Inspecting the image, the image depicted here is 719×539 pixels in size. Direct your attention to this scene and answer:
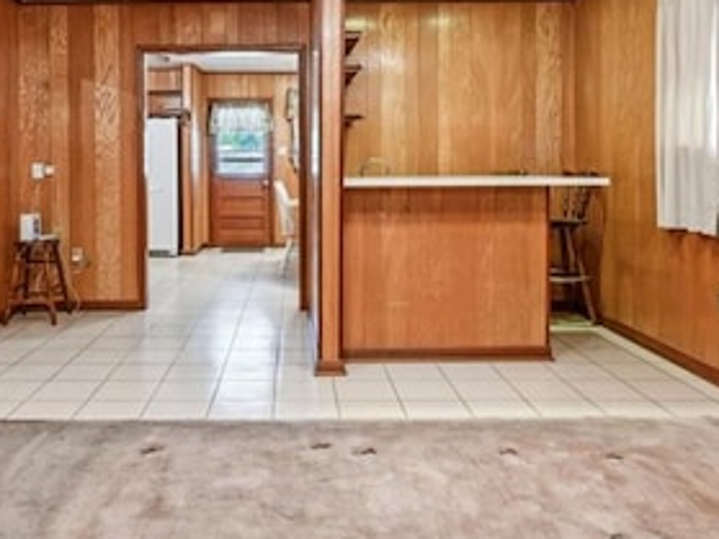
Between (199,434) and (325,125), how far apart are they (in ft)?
5.77

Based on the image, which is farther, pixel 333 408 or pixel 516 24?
pixel 516 24

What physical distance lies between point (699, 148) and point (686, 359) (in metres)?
1.24

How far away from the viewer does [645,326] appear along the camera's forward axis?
4.76 meters

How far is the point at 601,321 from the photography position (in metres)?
5.38

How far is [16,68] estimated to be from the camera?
4943 millimetres

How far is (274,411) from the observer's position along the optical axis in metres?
3.33

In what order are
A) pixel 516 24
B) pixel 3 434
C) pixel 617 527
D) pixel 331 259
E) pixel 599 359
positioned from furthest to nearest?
pixel 516 24 → pixel 599 359 → pixel 331 259 → pixel 3 434 → pixel 617 527

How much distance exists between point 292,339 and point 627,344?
2.25 metres

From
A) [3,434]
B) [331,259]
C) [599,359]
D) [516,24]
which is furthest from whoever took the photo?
[516,24]

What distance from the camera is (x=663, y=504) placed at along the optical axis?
260 cm

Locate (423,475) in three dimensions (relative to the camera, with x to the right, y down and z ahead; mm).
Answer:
(214, 747, 2712)

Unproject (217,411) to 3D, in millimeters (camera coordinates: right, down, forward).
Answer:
(-713, 663, 3308)

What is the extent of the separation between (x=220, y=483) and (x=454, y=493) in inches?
33.3

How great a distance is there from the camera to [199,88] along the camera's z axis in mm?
8835

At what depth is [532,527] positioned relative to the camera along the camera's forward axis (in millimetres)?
2394

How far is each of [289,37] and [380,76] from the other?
2.68ft

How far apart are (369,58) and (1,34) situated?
9.68ft

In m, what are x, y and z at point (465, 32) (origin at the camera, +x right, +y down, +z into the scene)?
(0.85, -1.99, 5.45)

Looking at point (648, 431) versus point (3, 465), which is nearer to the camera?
point (3, 465)

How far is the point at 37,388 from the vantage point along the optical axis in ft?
11.6

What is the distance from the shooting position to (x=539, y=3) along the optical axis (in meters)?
5.47
